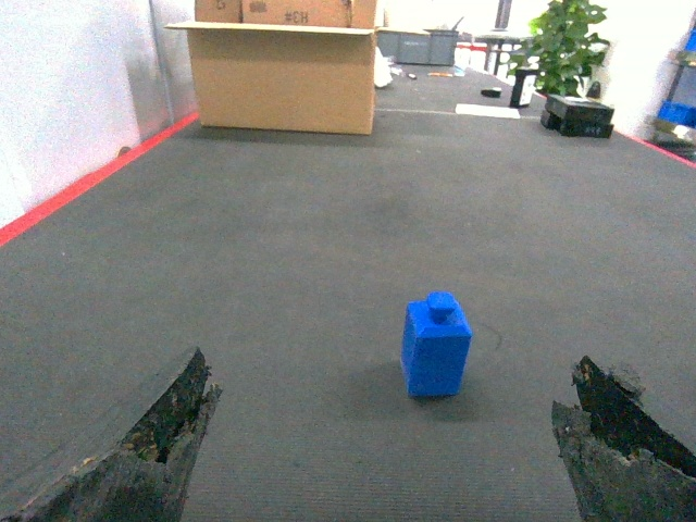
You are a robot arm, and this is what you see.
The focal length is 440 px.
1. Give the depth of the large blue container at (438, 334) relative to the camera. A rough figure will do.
around 35 centimeters
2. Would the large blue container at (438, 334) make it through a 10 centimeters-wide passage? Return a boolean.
true
